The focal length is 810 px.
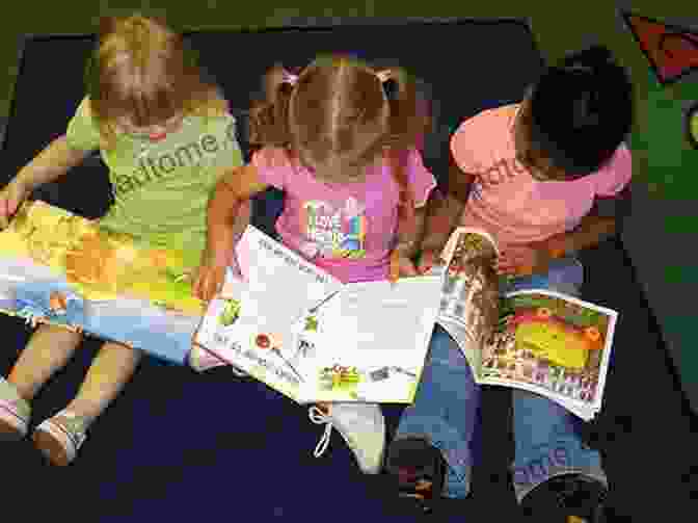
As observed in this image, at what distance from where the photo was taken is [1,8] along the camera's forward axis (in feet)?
6.68

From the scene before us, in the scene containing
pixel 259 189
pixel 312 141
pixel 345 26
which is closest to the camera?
pixel 312 141

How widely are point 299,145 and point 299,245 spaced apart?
0.87 ft

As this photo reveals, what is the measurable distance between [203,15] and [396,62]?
0.52m

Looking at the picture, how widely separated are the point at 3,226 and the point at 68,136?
0.20 m

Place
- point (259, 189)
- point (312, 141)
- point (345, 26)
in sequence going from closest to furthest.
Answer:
point (312, 141) < point (259, 189) < point (345, 26)

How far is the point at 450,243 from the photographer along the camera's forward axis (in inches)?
51.4

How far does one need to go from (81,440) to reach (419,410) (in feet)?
1.83

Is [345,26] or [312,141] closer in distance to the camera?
[312,141]

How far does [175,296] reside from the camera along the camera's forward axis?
1.34 m

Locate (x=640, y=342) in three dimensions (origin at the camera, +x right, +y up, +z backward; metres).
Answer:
(0.56, -0.15, -1.54)

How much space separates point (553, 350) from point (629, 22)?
1161 mm

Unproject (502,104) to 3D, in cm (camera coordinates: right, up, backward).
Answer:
(34, 35, -182)

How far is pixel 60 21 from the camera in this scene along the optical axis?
2.00 m

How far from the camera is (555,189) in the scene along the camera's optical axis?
51.8 inches

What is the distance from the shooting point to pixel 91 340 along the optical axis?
4.82 feet

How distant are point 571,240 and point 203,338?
0.64 m

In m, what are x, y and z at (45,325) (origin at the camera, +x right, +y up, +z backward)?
(-0.53, -0.11, -1.42)

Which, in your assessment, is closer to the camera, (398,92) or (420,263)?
(398,92)

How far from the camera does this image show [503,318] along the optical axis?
4.45 feet

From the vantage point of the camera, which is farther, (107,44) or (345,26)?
(345,26)

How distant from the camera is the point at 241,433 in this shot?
1.40 m

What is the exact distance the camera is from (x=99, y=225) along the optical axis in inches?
55.8
